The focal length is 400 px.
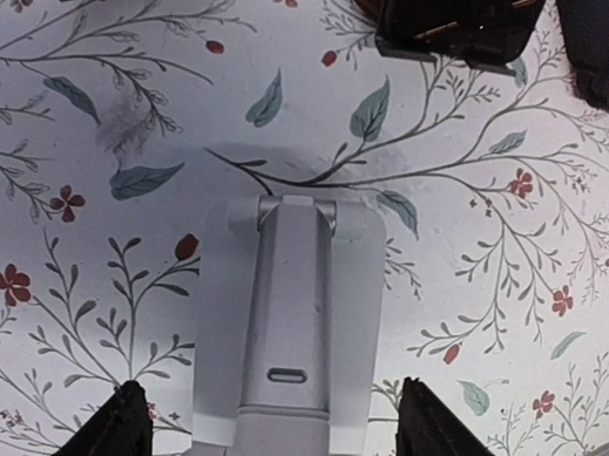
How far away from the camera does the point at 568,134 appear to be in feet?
0.624

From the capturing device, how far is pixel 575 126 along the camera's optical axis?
0.628ft

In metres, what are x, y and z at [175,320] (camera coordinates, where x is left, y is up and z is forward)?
(0.052, -0.038, 0.155)

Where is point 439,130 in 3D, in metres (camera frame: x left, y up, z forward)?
(-0.063, 0.044, 0.174)

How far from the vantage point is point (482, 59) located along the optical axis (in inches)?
6.22

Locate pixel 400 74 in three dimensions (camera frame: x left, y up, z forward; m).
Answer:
(-0.045, 0.069, 0.169)

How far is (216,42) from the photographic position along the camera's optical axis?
15.3 centimetres

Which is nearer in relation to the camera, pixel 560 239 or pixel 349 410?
pixel 349 410

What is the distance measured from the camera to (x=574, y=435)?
20.4 cm

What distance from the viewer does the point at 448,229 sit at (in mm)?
176

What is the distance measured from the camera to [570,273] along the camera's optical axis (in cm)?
19.4

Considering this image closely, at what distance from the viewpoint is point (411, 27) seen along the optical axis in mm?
146

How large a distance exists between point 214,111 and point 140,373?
0.115m

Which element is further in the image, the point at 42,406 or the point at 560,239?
the point at 560,239

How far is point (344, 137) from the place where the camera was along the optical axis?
0.542ft

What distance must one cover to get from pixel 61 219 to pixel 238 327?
0.086m

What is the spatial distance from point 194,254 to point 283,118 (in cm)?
6.6

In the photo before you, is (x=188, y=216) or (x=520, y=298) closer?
(x=188, y=216)

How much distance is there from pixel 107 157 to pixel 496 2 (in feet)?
0.577

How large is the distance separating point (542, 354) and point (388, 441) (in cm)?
9.9

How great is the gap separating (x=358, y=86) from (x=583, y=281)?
17.3 centimetres
